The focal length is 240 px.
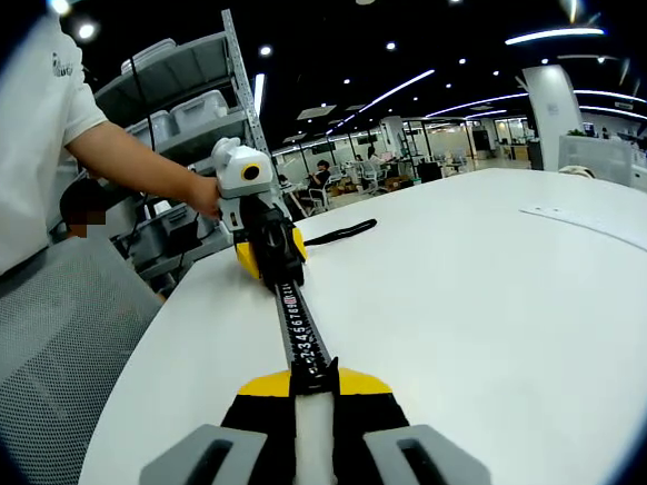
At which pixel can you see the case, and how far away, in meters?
[274, 245], 0.244 meters

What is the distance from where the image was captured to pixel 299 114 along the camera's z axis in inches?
197.08

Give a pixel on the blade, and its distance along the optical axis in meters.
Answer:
(296, 325), 0.159 meters

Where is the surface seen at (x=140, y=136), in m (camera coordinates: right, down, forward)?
(-0.948, -0.587, 0.865)

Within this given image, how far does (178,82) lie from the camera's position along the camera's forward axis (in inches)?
41.45

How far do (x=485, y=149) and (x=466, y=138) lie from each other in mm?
613

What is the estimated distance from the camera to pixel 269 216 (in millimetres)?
262

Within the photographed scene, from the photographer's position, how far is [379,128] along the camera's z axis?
566.6cm

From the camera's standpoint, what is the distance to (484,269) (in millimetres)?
175

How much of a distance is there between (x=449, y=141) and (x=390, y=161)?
6.637 feet

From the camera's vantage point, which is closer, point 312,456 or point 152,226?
point 312,456

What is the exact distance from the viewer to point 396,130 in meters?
5.349

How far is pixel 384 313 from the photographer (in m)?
0.167

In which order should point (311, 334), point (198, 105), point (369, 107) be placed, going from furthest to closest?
point (369, 107), point (198, 105), point (311, 334)

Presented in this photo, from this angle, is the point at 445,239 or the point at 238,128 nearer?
the point at 445,239

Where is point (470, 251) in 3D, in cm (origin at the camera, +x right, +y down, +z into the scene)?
(15.6, 0.7, 21.4)

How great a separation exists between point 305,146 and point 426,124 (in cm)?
323.8

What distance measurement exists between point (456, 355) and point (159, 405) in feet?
0.678

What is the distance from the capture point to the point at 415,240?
28.2cm
